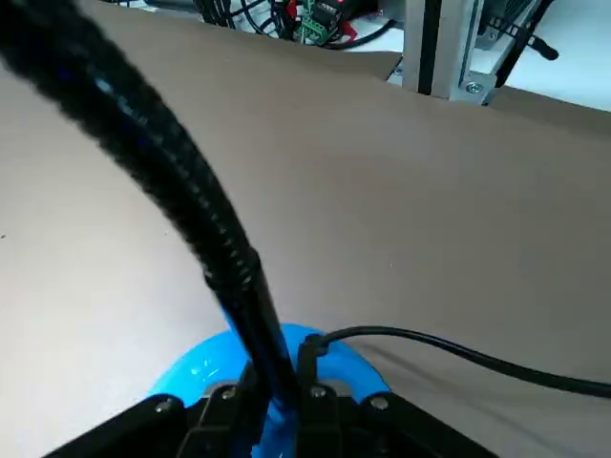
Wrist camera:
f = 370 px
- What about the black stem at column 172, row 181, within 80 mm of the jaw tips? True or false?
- False.
